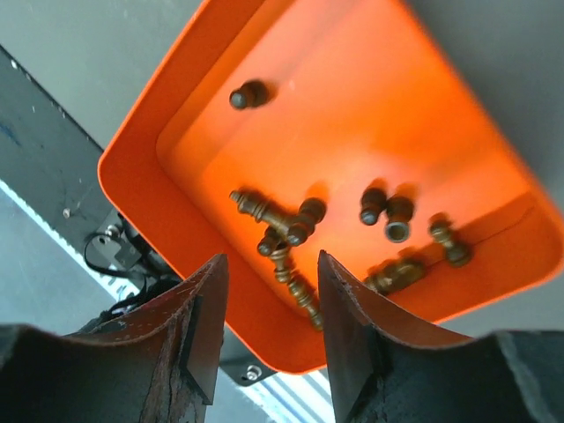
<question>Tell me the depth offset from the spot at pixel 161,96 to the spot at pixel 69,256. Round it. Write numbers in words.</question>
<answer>fifteen centimetres</answer>
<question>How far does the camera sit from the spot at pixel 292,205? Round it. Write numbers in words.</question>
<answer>twenty-four centimetres</answer>
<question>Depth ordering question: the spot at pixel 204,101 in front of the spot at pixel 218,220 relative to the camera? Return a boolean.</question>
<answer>true</answer>
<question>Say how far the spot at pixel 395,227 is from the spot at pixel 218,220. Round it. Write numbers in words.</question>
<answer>thirteen centimetres</answer>
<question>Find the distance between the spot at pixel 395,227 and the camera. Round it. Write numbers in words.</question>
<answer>nineteen centimetres</answer>
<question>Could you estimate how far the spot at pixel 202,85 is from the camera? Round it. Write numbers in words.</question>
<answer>twenty-two centimetres</answer>
